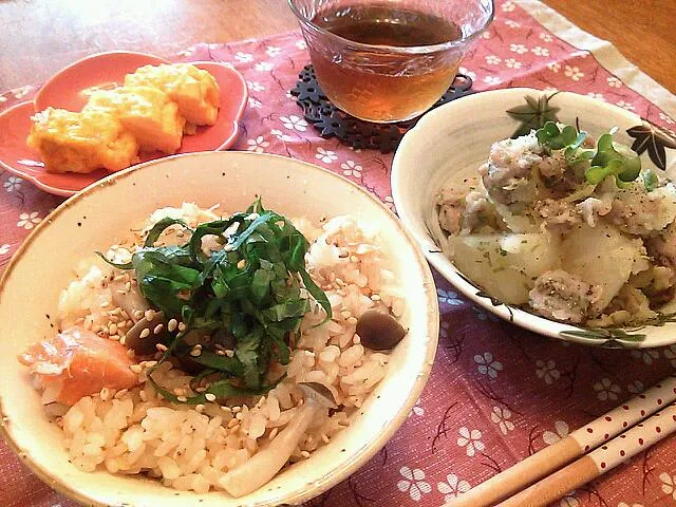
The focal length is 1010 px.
What's the distance from my viewpoint to the chunk of simmered potato near (505,262) (millimeters)? Roughly is fine. Answer: 349
What's the depth to the shimeji mushroom near (279,445) (millimeters)? Roughly is fine. Answer: 288
Which is nearer to us in this shot, pixel (176,119) or the salmon piece on rice? Answer: salmon piece on rice
Which sits further from the lens, pixel (193,397) or pixel (618,357)? Answer: pixel (618,357)
distance the chunk of simmered potato near (505,262) and the salmon piece on rice near (79,364)
(Unit: millimeters) Roughly is fine. Answer: 147
Estimate depth: pixel (58,261). (Unit: millimeters) Roughly is fine. Answer: 321
Pixel (618,357) is how far from the shimeji mushroom near (279,445) (millimeters)? Roughly is fine. Answer: 142
